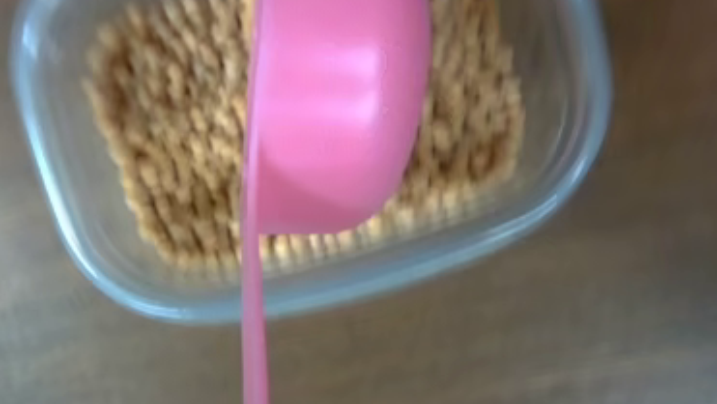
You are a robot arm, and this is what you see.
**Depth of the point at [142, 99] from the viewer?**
It's roughly 207 mm from the lens.

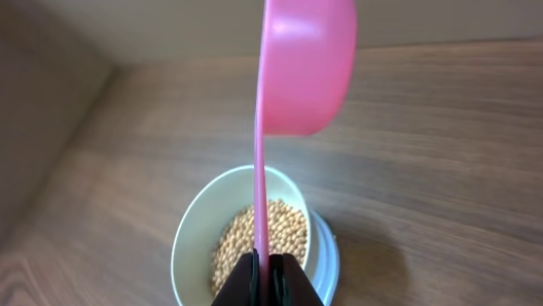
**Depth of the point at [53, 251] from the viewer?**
It's roughly 688 mm from the lens.

